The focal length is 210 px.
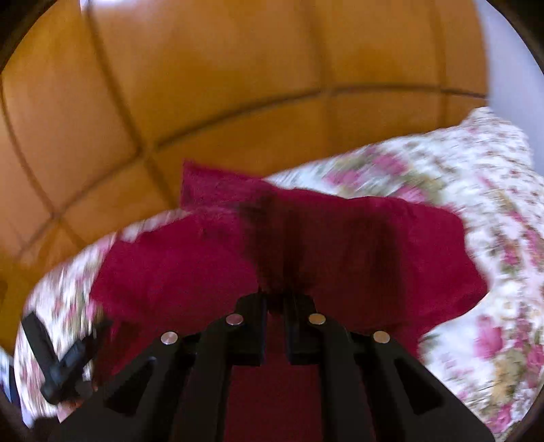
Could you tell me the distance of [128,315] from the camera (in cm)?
19.5

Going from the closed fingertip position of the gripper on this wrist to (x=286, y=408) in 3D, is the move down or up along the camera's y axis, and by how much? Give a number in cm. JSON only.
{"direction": "down", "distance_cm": 9.6}

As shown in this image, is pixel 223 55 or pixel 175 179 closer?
pixel 223 55

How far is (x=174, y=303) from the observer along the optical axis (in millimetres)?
202

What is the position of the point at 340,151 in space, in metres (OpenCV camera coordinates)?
(0.156, -0.177, 0.439)

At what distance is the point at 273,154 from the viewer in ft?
1.390

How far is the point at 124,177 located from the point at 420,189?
60.1cm

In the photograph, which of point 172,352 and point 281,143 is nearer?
point 172,352

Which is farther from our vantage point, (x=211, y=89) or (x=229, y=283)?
(x=211, y=89)

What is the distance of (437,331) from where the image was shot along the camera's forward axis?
14.0 cm

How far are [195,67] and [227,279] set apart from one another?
0.360 m

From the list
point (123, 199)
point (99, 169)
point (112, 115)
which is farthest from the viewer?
point (123, 199)

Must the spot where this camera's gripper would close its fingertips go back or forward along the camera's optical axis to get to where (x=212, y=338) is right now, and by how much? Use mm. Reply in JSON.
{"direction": "back", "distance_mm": 65}

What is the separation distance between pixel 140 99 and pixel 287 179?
13.10 inches

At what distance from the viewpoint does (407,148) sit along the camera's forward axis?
0.360 metres

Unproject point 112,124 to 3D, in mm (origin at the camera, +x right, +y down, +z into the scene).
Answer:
(-331, -216, 301)

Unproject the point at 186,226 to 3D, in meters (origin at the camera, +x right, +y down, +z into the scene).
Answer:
(-0.130, -0.003, 0.300)

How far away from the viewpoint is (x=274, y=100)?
347mm

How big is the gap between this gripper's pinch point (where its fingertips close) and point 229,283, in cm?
9.5

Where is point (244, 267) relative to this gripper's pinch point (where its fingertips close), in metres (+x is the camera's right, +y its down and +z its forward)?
(-0.032, 0.007, 0.101)

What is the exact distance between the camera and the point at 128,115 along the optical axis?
11.86 inches

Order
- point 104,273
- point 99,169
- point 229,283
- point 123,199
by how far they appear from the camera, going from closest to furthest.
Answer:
point 229,283 < point 104,273 < point 99,169 < point 123,199

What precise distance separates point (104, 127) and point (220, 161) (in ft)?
0.927

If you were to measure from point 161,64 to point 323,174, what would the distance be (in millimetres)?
371

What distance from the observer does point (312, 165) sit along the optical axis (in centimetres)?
38.2

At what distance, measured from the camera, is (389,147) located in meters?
0.371

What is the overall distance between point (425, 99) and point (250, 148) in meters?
0.482
